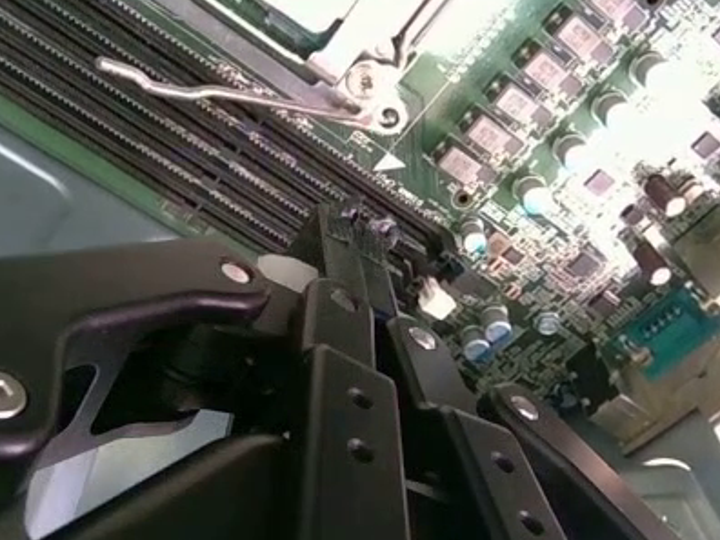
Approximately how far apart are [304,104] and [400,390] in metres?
0.10

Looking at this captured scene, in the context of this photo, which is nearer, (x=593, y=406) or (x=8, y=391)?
(x=8, y=391)

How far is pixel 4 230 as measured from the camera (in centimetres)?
18.7

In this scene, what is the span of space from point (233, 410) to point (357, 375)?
0.99 inches

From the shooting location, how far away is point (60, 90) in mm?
181

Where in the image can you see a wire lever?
(233, 93)

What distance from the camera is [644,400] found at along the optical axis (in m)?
0.22

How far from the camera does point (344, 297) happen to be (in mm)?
127

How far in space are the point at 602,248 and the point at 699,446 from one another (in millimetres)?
60

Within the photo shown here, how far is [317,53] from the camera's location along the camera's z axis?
175mm

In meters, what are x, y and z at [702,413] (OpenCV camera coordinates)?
(0.095, 0.040, 0.210)

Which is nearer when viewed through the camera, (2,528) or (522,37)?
(2,528)

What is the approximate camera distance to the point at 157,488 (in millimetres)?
75

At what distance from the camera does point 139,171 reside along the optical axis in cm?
19.5

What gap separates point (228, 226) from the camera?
206 mm

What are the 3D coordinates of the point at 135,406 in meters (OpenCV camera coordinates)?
(-0.034, 0.020, 0.105)

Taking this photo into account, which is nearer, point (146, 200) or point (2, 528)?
point (2, 528)

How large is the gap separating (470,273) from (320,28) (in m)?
0.07
